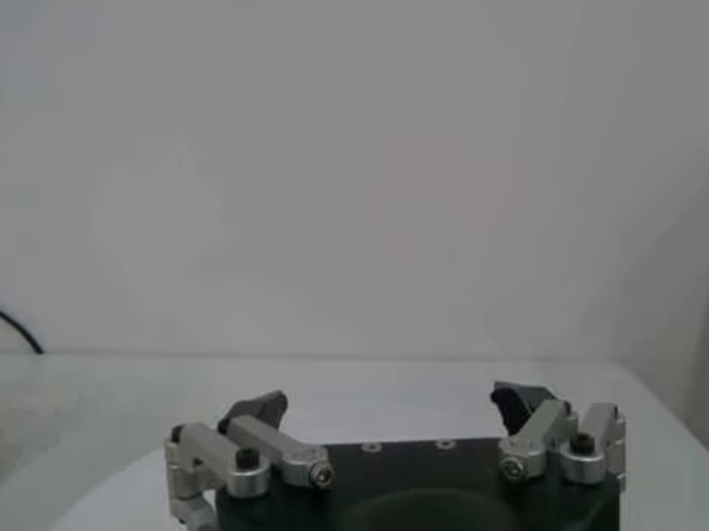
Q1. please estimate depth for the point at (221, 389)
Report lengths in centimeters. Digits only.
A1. 53.8

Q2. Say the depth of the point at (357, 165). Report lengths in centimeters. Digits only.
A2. 55.2

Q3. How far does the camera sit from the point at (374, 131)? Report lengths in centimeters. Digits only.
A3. 54.0

